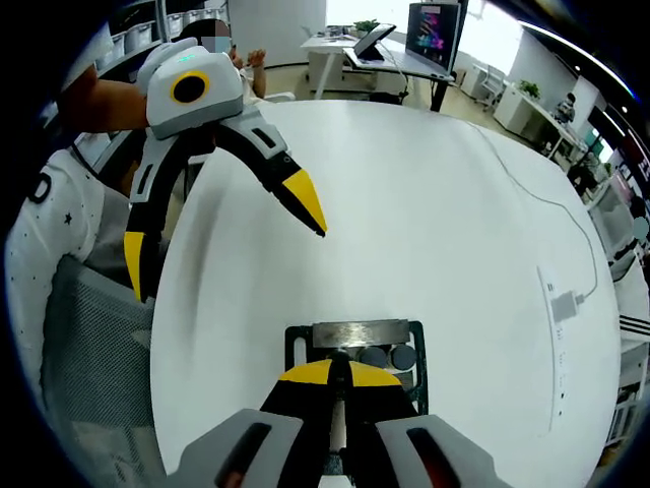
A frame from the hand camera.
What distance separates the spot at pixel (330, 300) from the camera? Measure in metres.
0.214
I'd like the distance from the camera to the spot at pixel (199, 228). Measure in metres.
0.250
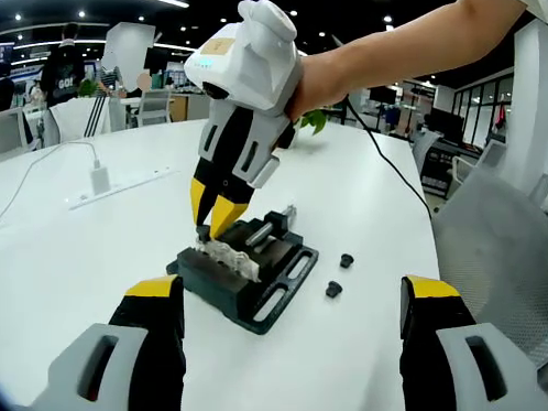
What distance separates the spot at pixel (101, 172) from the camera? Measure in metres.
0.357
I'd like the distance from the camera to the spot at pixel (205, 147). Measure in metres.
0.209
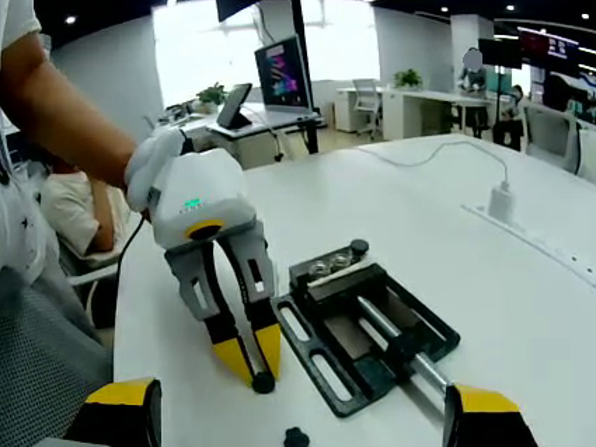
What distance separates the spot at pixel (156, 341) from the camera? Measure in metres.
0.270
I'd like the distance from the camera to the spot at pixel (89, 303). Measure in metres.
0.839
